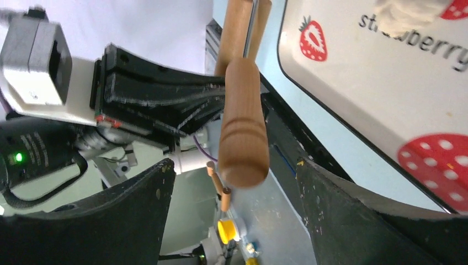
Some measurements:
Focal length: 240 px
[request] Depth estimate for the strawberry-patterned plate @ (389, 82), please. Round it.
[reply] Estimated at 23 cm.
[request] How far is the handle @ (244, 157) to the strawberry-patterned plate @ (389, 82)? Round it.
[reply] Somewhere around 19 cm.
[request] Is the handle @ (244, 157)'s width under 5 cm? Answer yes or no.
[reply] yes
